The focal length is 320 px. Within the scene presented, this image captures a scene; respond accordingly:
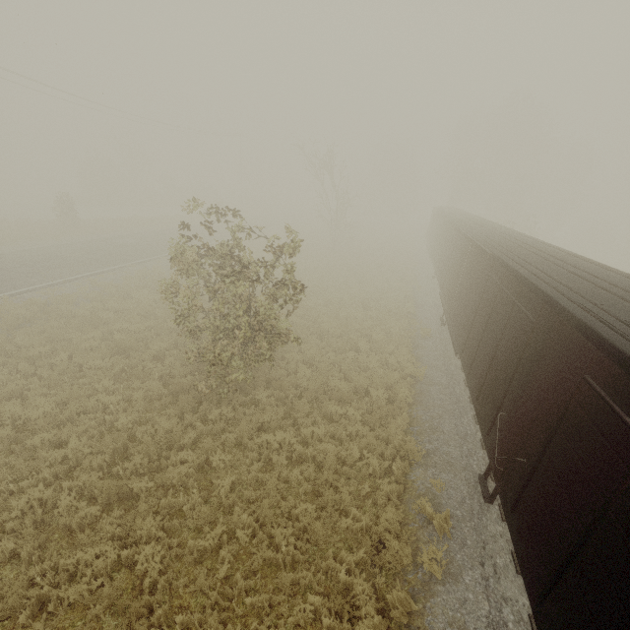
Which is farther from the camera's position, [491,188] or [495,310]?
[491,188]

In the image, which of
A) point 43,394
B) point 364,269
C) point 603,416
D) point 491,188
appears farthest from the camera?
point 491,188

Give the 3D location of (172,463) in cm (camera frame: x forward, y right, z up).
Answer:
(764, -345, -359)

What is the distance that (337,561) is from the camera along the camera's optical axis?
19.4 ft

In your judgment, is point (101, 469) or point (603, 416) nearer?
point (603, 416)

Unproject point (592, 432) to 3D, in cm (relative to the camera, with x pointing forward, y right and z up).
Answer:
(396, 348, -148)

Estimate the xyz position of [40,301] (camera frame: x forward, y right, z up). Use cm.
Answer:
(1400, -1218, 59)

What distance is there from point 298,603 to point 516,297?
296 inches

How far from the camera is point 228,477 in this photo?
7000mm

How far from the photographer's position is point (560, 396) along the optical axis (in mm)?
4762

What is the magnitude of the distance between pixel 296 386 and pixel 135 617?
6.98 meters

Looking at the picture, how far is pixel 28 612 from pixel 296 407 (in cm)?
651

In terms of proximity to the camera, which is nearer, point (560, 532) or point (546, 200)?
point (560, 532)

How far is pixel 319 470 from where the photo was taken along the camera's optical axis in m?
8.24

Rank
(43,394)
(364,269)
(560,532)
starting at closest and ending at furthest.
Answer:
(560,532) < (43,394) < (364,269)

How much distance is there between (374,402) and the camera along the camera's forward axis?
1056 cm

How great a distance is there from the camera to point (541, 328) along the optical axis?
5.76 m
